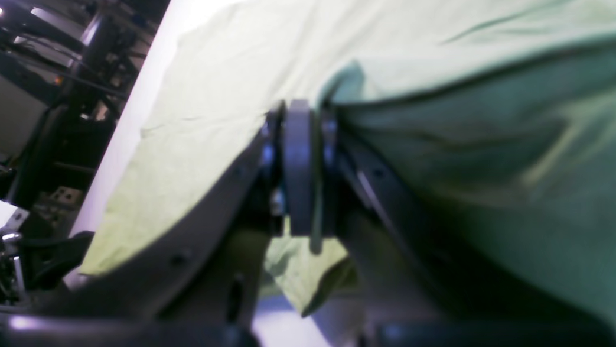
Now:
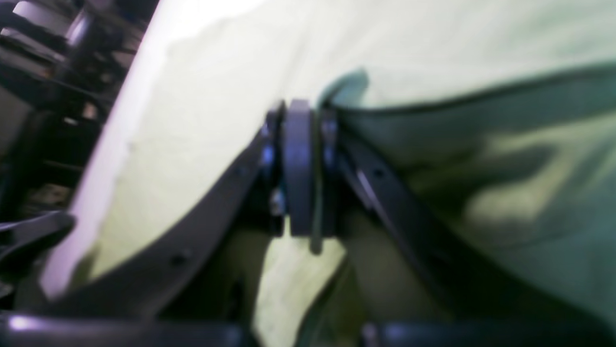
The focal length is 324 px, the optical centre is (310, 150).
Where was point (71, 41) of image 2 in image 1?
[86, 42]
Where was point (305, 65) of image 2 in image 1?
[309, 44]
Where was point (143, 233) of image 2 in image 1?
[155, 211]
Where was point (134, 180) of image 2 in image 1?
[146, 164]
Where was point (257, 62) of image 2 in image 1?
[264, 46]
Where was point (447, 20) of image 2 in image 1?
out of view
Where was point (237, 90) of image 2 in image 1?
[245, 73]
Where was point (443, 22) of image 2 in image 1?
out of view
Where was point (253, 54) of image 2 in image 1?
[260, 39]
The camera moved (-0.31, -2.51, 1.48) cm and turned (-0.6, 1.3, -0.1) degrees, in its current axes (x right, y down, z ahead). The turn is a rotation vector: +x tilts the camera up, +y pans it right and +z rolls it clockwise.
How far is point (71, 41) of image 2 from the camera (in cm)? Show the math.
Same point in image 1: (86, 42)
Lens distortion: small
With the camera's turn undone = (86, 42) rotated by (0.6, -1.3, 0.1) degrees = (74, 36)
Disparity in y = 36 - 41 = -5 px, too small to triangulate
Depth by eye ≈ 80.0 cm
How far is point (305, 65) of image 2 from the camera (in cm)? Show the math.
Same point in image 1: (309, 44)
Lens distortion: small
With the camera's turn undone = (309, 44) rotated by (0.6, -1.3, 0.1) degrees = (302, 40)
Disparity in y = 40 - 65 = -25 px
Pixels from centre = 40 - 150 = -110 px
Depth = (focal length × move down - pixels from centre × move ahead) / disparity = (324 × (-2.51) - (-110) × 1.48) / (-25) = (-813.24 - (-162.8)) / (-25) = -650.44 / (-25) = 26.0 cm
